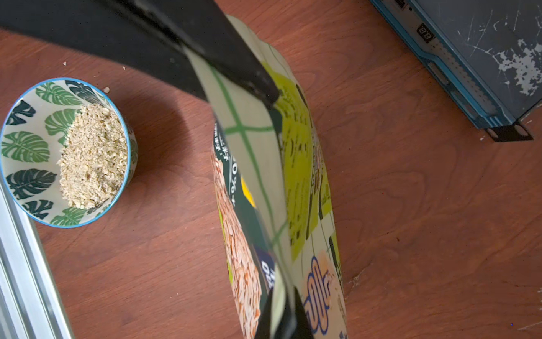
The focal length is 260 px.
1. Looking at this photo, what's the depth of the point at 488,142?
approx. 9.5in
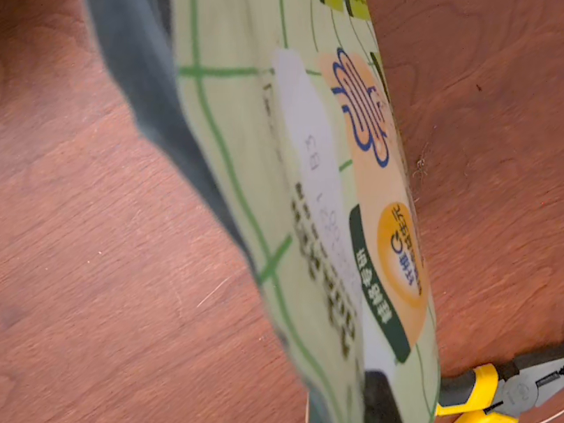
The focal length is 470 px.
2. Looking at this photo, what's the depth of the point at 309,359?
approx. 2.8in
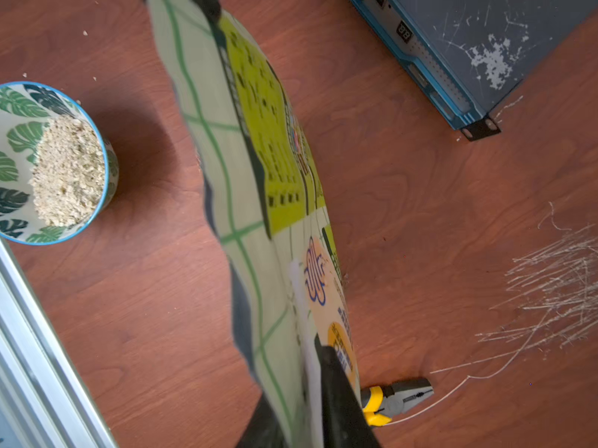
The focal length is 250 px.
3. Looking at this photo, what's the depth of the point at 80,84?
approx. 10.2in
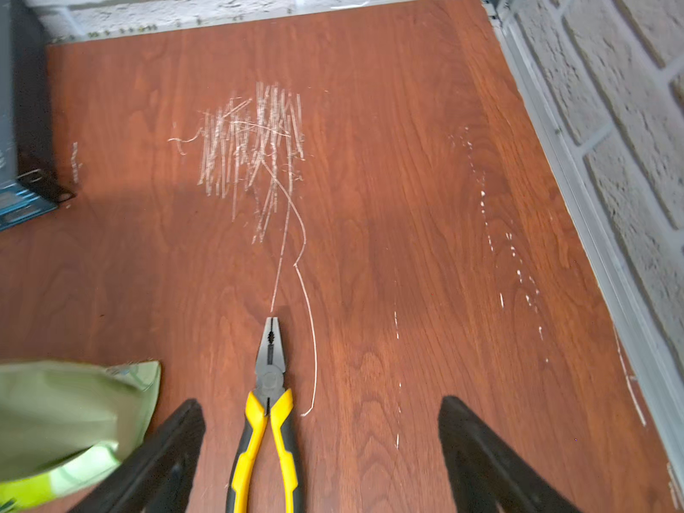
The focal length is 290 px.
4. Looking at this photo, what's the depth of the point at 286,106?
approx. 12.7in
